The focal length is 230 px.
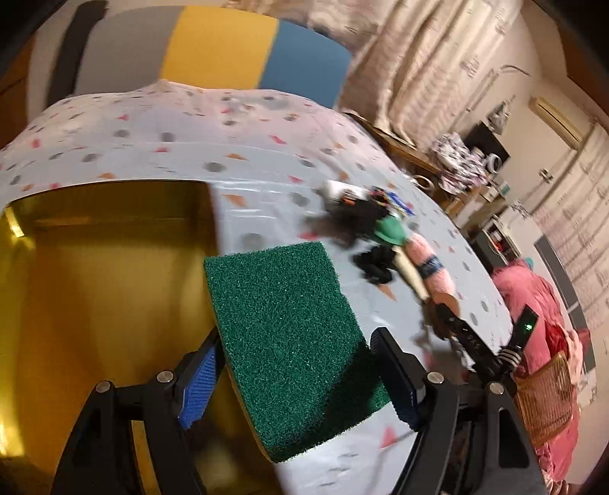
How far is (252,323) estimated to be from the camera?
10.0 centimetres

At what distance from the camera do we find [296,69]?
2.284ft

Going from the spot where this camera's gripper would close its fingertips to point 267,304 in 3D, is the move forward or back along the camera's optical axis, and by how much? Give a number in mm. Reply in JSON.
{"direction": "back", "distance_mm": 23}

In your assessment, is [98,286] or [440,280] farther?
[440,280]

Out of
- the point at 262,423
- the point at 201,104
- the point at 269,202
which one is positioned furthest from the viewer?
the point at 201,104

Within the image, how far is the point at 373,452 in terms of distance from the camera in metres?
0.16

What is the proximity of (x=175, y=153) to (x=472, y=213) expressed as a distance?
2617 mm

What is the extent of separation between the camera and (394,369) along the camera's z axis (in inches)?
3.17

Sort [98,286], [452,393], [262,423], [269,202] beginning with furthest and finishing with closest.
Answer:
[269,202] > [98,286] > [262,423] > [452,393]

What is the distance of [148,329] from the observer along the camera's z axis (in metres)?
0.16

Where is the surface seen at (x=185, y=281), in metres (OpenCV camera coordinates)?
(-0.106, 0.014, 0.200)

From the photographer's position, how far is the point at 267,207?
12.25 inches

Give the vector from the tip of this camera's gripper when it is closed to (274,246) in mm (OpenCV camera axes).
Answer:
(-29, -57, 142)

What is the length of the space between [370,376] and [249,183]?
30.9 cm

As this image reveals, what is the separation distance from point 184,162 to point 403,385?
1.244 feet

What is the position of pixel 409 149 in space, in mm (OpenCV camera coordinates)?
(600, -629, 1056)

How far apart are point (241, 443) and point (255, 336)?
0.11m

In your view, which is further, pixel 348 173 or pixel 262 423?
pixel 348 173

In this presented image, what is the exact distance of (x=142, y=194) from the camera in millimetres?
192

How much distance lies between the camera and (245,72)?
638mm

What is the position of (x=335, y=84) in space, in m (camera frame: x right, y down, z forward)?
(0.162, -0.808, 0.804)

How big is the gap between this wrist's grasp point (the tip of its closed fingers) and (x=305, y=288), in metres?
0.03

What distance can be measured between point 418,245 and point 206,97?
30.52 inches

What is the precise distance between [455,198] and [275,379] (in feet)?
7.72

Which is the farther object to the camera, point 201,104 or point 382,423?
point 201,104

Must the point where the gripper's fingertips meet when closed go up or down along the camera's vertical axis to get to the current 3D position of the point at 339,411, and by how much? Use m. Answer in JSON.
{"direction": "down", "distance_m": 0.029}

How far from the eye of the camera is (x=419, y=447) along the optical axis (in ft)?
0.13
